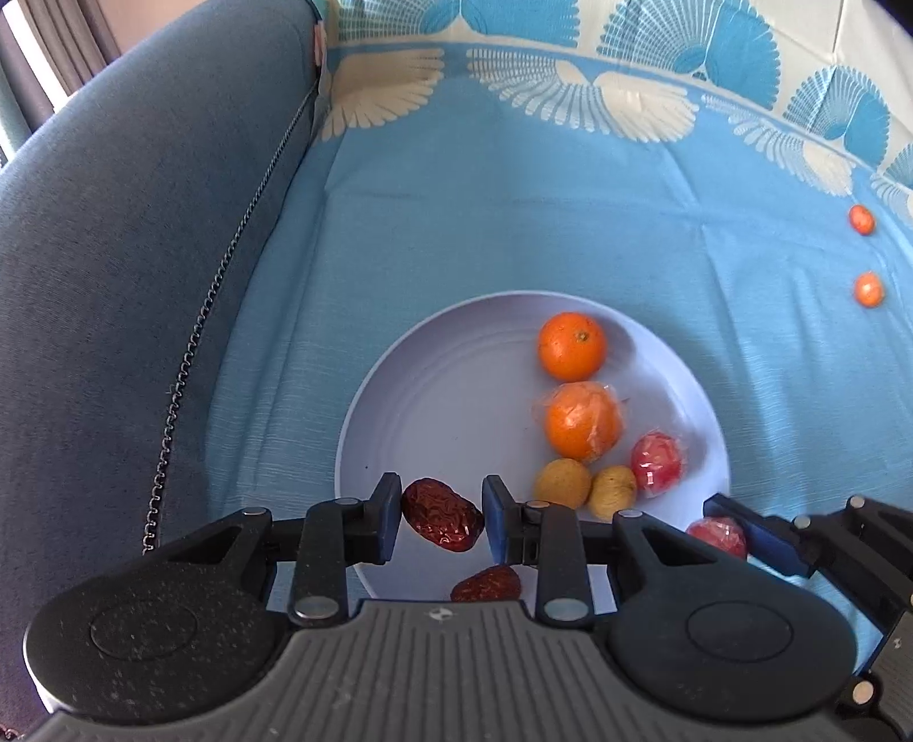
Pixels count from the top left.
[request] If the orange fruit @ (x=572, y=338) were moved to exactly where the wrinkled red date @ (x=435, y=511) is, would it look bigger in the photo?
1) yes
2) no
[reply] 1)
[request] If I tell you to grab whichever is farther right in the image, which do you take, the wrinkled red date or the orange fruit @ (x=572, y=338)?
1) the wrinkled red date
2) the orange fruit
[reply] 2)
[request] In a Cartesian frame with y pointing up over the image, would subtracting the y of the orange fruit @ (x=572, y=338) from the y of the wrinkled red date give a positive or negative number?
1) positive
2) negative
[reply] 2)
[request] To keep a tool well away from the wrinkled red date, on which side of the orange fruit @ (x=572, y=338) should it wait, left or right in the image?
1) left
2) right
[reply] 2)
